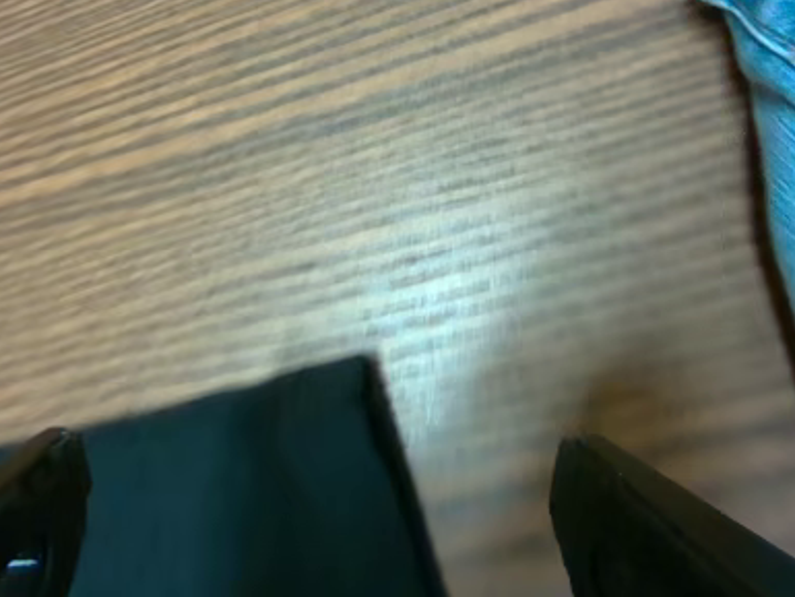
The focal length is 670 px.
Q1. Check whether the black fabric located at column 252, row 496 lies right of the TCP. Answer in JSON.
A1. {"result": false}

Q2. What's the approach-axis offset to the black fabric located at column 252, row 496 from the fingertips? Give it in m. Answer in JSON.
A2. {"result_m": 0.036}

